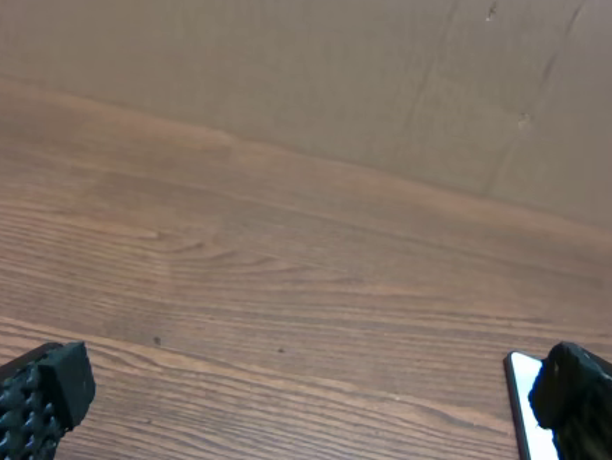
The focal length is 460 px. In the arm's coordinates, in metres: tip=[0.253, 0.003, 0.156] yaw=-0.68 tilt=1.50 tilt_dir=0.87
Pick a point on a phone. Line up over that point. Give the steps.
Phone: pixel (523, 367)
Where the gripper would land: below the picture
Gap right in the picture ≈ 0.224 m
Gap up in the picture ≈ 0.176 m
Picture right, in the arm's axes = (cos(yaw), sin(yaw)) = (cos(-0.68), sin(-0.68)) = (0.778, -0.629)
Picture up, in the arm's axes = (-sin(yaw), cos(yaw)) = (0.629, 0.778)
Move = gap right · picture right + gap up · picture up = 0.224 · (0.778, -0.629) + 0.176 · (0.629, 0.778) = (0.285, -0.004) m
Goal = tip + move = (0.253, 0.003) + (0.285, -0.004) = (0.538, -0.001) m
Distance to move = √(0.285² + (-0.004)²) = 0.285 m
Lined up before moving (within 0.02 m)? 0.285 ≥ 0.02, so no
